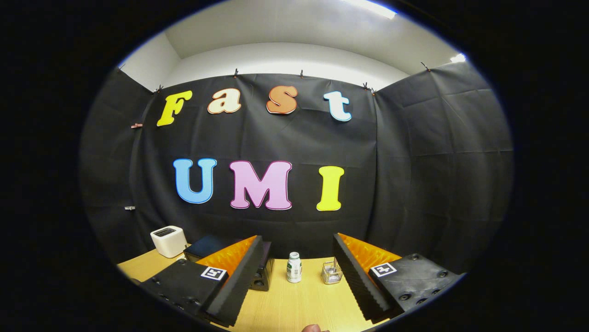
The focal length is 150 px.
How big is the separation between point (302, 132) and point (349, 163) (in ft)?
1.22

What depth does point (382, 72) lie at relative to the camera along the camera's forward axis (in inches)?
42.37

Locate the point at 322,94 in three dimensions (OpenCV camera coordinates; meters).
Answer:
(0.169, -0.620, 0.920)

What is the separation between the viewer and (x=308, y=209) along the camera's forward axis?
2.830ft

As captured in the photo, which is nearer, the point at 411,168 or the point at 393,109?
the point at 411,168

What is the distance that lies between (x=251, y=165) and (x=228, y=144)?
20.7cm

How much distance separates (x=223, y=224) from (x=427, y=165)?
125.9cm

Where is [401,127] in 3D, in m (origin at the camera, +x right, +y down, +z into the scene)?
(0.683, -0.334, 0.788)

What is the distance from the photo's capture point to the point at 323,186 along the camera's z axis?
884 millimetres

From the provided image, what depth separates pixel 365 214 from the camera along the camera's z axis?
3.031 ft

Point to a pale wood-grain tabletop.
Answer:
[294, 299]

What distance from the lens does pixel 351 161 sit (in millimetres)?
923

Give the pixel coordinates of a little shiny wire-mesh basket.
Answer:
(331,272)

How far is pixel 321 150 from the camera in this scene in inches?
35.19

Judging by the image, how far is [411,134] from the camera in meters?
0.72

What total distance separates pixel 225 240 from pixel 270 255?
0.722 ft

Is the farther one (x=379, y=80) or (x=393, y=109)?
(x=379, y=80)

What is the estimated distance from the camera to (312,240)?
0.85 metres

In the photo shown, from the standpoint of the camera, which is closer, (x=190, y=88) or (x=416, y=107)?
(x=416, y=107)
